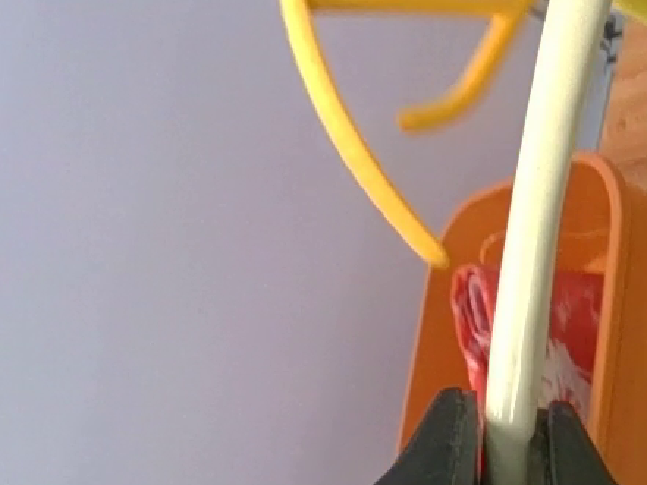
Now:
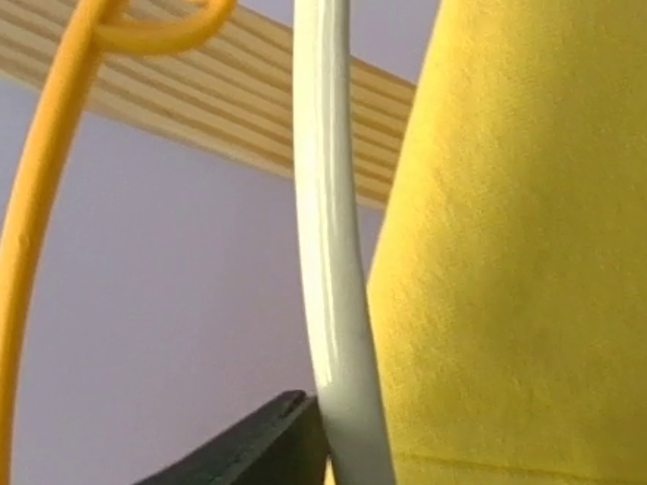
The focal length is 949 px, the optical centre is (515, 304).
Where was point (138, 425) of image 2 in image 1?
[320, 205]
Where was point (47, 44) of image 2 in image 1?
out of view
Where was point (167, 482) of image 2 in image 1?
on the gripper
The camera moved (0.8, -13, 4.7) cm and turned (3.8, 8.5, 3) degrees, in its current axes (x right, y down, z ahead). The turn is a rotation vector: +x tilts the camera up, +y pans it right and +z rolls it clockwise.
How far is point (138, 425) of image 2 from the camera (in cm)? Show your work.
In image 1: (320, 205)
Lens distortion: small
With the camera's turn undone = (320, 205) rotated by (-3.8, -8.5, -3) degrees = (165, 280)
Shift in y = 280 - 425 = -145 px
Pixels from centre = 280 - 304 = -24 px
Depth = (focal length × move down - pixels from centre × move ahead) / shift = (949 × (-13) - (-24) × 4.7) / (-145) = (-12337 - (-112.8)) / (-145) = -12224.2 / (-145) = 84.3 cm
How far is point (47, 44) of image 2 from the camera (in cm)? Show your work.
In image 1: out of view, so can't triangulate
Depth ≈ 26.4 cm
